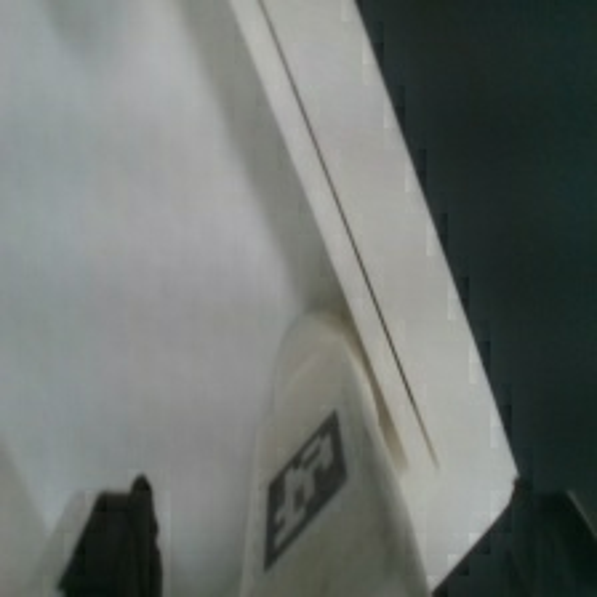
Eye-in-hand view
[request] Give me the range from the camera to pixel (558, 283). [cm] Reply in plain English.
[reply] Close to 15.7 cm.
[request] How far are pixel (206, 137) and pixel (153, 179) from each other? [cm] Reply in plain English.
[reply] 2.0 cm or so.
[request] distance pixel (459, 177) and pixel (62, 43)
[cm] Reply in plain English.
[reply] The distance is about 13.6 cm.
[request] Compute the depth of pixel (235, 46) in camera coordinates. [cm] Reply in plain English.
[reply] 13.9 cm, roughly.
[request] Not the pixel distance, the real one: how far is pixel (3, 249) from pixel (235, 46)? [cm] Reply in plain English.
[reply] roughly 8.9 cm
